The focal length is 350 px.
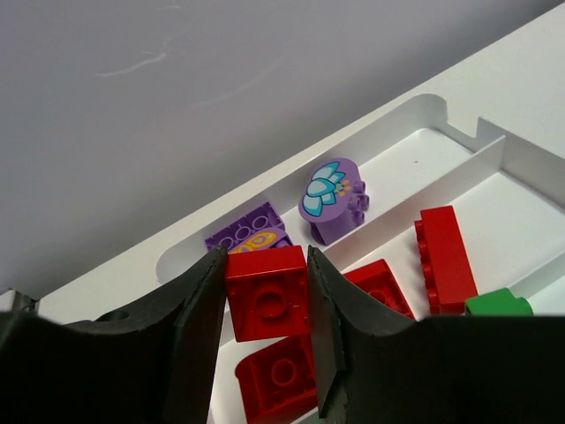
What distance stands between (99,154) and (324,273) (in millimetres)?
291

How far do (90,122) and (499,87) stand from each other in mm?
364

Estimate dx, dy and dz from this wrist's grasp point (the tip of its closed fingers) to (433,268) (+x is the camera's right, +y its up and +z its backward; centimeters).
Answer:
(9.0, -1.2, -4.2)

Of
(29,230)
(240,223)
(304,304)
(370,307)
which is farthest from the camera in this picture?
(29,230)

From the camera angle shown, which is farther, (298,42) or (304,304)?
(298,42)

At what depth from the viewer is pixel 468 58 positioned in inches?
13.58

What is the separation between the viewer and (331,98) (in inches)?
14.45

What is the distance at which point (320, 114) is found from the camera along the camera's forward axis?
37.4cm

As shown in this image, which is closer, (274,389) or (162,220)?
(274,389)

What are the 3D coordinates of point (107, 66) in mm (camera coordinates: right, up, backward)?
(-144, 124, -281)

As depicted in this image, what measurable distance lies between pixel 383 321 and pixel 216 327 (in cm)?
6.4

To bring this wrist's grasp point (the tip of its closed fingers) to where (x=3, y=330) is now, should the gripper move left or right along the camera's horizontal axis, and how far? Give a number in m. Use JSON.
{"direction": "left", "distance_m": 0.021}

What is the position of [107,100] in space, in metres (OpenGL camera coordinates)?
(-0.152, 0.101, -0.296)

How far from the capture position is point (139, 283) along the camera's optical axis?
12.59 inches

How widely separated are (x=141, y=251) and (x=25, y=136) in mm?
141

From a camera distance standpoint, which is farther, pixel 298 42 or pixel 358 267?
pixel 298 42

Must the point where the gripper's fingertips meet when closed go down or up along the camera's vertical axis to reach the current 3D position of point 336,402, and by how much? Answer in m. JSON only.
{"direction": "down", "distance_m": 0.023}

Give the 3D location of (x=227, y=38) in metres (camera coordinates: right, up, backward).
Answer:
(-0.048, 0.155, -0.298)

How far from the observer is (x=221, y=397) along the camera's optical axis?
22.1cm

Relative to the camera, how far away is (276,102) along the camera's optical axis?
35.0 cm

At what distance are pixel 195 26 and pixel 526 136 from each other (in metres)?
0.278

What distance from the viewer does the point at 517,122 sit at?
27.4cm

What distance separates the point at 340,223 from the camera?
9.64 inches

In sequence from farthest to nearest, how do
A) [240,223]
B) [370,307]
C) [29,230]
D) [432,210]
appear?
[29,230]
[240,223]
[432,210]
[370,307]

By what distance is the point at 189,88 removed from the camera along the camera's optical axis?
1.028 ft

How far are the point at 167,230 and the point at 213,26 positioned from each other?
0.195 m

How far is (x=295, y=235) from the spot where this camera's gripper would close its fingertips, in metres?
0.134
